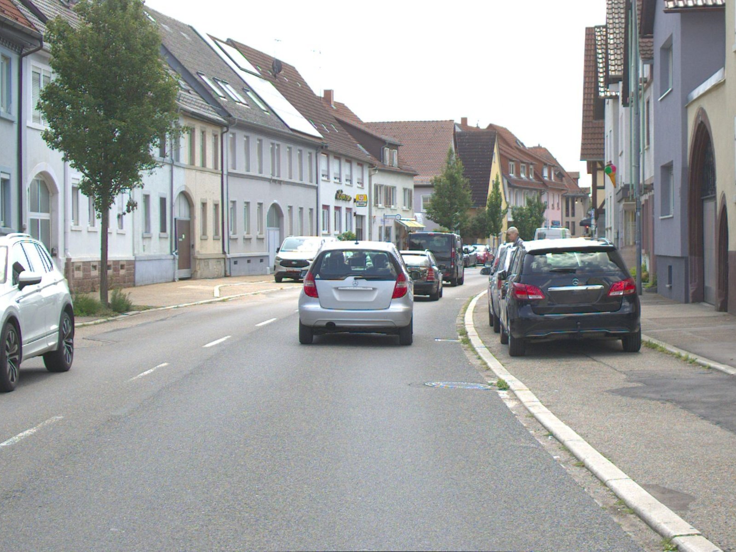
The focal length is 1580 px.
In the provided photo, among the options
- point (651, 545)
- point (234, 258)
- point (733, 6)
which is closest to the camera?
point (651, 545)

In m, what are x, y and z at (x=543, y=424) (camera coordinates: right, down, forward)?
(1.53, 1.28, 13.67)

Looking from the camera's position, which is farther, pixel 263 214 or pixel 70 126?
pixel 263 214

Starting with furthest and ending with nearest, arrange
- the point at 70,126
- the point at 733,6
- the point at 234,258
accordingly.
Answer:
the point at 234,258 > the point at 70,126 > the point at 733,6

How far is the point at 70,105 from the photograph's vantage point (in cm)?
3753

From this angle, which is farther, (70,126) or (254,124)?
(254,124)

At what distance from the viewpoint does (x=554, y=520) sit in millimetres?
8930

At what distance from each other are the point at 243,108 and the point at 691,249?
1462 inches

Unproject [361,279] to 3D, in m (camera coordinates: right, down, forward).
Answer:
(-0.10, 0.05, 23.39)

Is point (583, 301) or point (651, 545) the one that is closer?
point (651, 545)

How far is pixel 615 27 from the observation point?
207 ft

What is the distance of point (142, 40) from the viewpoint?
37359 mm

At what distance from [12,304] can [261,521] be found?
8.29 metres

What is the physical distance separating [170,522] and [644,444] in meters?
4.63

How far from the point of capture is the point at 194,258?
62.4 meters

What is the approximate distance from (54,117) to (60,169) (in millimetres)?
1413

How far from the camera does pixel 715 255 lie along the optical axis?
3435 cm

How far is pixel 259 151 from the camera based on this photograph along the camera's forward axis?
73.7 metres

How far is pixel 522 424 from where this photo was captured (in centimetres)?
1358

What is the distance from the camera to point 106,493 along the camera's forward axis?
31.5ft

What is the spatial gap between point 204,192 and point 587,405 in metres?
49.4

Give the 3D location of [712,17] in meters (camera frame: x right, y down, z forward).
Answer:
(7.52, -5.59, 34.27)

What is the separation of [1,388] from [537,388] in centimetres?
571
